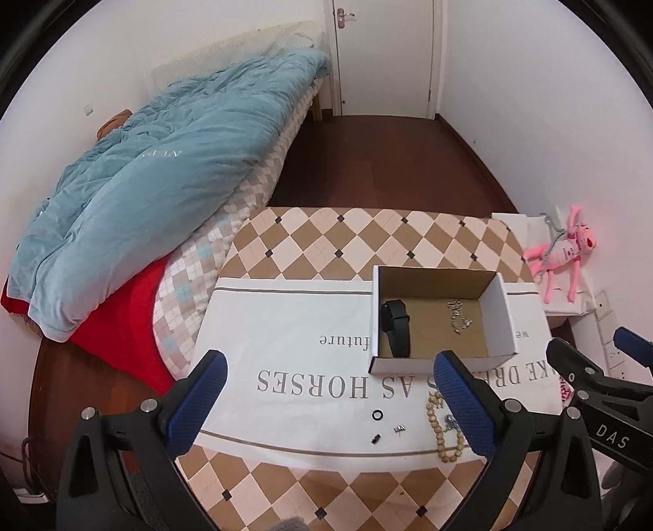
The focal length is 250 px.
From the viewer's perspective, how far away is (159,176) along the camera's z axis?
0.359 m

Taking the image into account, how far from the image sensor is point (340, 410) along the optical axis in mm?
270

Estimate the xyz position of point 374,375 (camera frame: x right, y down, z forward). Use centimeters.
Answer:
(6.1, 13.9, 29.5)

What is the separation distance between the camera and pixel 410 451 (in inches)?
8.97

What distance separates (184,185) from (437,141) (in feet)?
6.057

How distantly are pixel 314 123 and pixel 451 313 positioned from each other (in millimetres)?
2089

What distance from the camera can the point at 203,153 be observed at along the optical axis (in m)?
0.415

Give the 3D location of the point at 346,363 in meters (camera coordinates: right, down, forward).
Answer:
(0.026, 0.127, 0.308)

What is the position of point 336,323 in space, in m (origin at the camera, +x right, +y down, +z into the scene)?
(0.013, 0.080, 0.345)

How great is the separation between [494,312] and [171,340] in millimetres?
482

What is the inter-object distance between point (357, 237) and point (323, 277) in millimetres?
101

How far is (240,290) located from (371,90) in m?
2.166

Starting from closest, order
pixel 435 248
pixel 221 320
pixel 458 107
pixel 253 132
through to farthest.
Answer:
pixel 221 320, pixel 435 248, pixel 253 132, pixel 458 107

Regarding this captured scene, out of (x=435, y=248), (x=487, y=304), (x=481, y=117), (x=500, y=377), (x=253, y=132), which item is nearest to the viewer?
(x=500, y=377)

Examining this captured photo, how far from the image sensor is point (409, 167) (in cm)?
139.0

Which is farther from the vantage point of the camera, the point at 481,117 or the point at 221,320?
the point at 481,117

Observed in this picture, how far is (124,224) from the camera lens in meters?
0.307

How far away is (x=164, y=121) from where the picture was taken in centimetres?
84.8

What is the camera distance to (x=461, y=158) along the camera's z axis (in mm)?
1467

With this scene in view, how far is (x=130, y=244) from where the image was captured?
31.2 cm

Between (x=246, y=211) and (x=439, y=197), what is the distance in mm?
1053

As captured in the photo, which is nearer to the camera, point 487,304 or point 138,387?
point 487,304

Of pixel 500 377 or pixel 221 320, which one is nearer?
pixel 500 377
